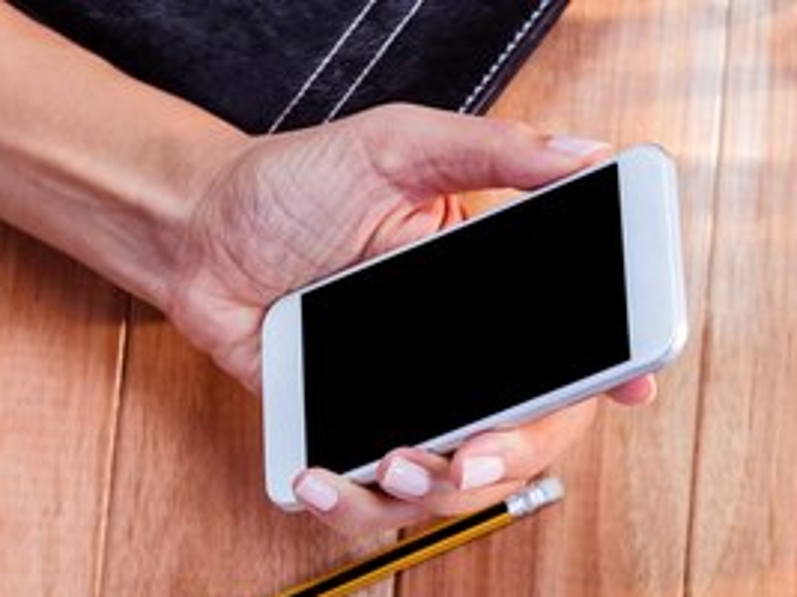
Input: Let me know the length of the smartphone. Reply in plain English.
Output: Along its longest axis, the smartphone measures 132 mm.
Input: What's the grasp width for the smartphone? Reply in plain English.
Output: Edge to edge, the smartphone spans 59 mm.
Input: i need the depth for the smartphone
Reply in plain English.
Output: From the viewpoint of this photo, the smartphone is 777 mm away.
